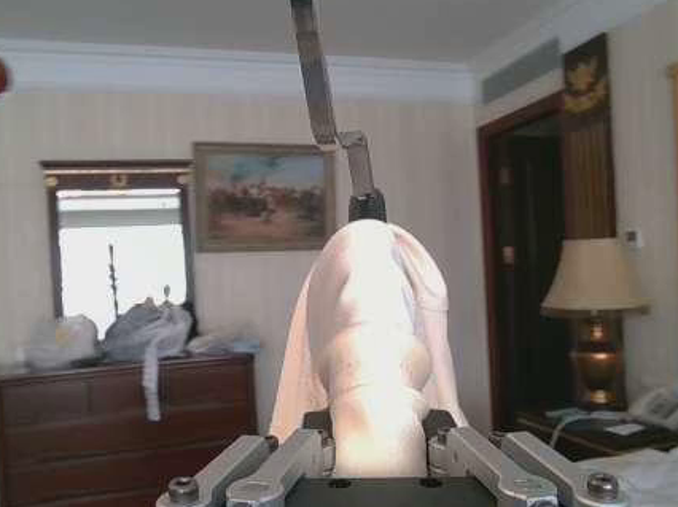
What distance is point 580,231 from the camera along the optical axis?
3.107 m

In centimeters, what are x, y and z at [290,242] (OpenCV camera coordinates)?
(-27.9, -6.2, 363.9)

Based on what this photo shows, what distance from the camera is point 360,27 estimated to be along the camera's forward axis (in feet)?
10.982

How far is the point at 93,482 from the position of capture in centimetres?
278.8

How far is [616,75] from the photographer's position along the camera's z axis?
2864mm

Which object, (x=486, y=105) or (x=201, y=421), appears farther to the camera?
(x=486, y=105)

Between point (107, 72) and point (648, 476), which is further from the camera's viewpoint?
point (107, 72)

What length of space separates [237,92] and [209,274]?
104.4 centimetres

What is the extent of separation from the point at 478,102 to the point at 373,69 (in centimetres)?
70.5

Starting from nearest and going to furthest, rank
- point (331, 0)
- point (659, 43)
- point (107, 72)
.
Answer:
1. point (659, 43)
2. point (331, 0)
3. point (107, 72)

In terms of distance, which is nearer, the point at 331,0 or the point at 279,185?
the point at 331,0

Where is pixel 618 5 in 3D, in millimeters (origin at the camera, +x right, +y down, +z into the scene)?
(1254, -1114, 2844)

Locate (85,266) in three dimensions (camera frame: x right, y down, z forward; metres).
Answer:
(-1.317, 0.068, 3.250)

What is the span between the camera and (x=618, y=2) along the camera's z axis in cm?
284.3

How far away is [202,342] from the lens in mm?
3059

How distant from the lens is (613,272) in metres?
2.564

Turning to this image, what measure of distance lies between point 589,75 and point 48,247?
2.820m

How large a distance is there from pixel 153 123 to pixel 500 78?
6.626 ft

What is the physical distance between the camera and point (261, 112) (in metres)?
3.638

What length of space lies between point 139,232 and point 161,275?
10.10 inches

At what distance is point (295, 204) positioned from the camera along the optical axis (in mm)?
3659

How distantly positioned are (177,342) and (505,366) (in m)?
2.016

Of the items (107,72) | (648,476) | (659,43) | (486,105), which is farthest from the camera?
(486,105)
